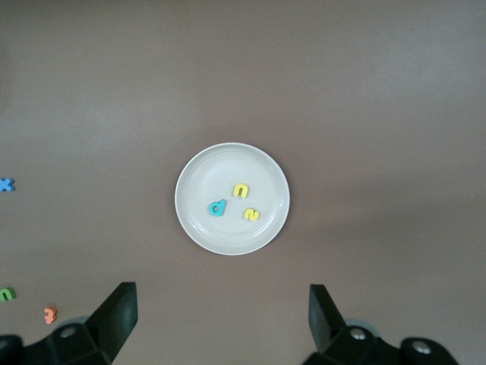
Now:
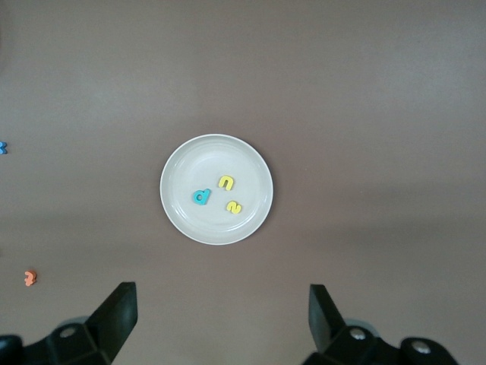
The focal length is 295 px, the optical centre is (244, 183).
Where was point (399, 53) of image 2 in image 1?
[395, 42]
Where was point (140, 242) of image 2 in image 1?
[159, 262]
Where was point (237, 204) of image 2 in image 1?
[254, 210]
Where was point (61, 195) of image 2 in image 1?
[74, 225]
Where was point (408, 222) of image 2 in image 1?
[426, 206]
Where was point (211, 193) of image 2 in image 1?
[227, 203]
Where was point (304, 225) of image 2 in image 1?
[323, 223]
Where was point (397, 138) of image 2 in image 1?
[404, 125]
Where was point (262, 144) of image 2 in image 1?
[272, 148]
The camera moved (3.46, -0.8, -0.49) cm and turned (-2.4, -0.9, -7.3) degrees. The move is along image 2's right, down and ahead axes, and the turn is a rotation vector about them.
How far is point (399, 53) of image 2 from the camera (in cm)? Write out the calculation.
In image 1: (395, 42)
Lens distortion: small
Corrected for the turn = (395, 42) rotated by (2.4, 0.9, 7.3) degrees = (422, 47)
Parallax in x = 422 − 399 = 23 px
Pixels from centre = 422 − 244 = 178 px
Depth = (focal length × move right − pixels from centre × move ahead) ÷ parallax = (295 × 3.46 − 178 × (-0.49)) ÷ 23 = (1020.7 − (-87.22)) ÷ 23 = 1107.92 ÷ 23 = 48.2 cm
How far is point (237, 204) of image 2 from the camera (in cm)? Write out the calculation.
In image 1: (254, 210)
Lens distortion: small
Corrected for the turn = (254, 210) rotated by (2.4, 0.9, 7.3) degrees = (256, 199)
Parallax in x = 256 − 237 = 19 px
Pixels from centre = 256 − 244 = 12 px
Depth = (focal length × move right − pixels from centre × move ahead) ÷ parallax = (295 × 3.46 − 12 × (-0.49)) ÷ 19 = (1020.7 − (-5.88)) ÷ 19 = 1026.58 ÷ 19 = 54.0 cm
